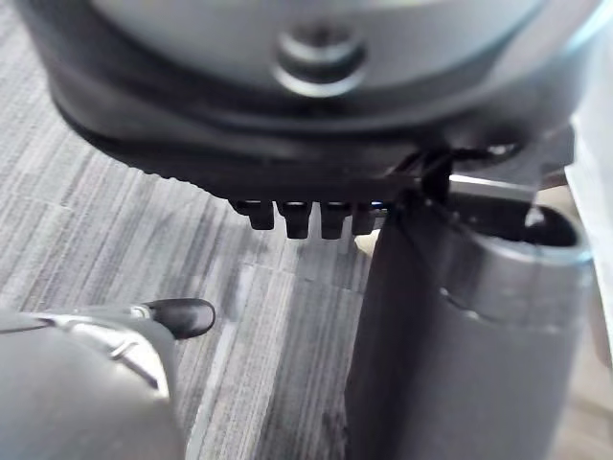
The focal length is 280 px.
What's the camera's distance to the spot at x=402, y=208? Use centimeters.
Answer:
7.0 centimeters
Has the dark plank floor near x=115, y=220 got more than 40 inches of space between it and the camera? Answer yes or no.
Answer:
no
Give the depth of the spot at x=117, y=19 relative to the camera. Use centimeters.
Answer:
3.8 centimeters
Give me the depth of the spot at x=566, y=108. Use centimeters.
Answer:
4.7 centimeters
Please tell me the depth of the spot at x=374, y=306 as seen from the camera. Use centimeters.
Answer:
6.8 centimeters
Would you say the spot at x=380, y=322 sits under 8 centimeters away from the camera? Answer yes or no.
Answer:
yes
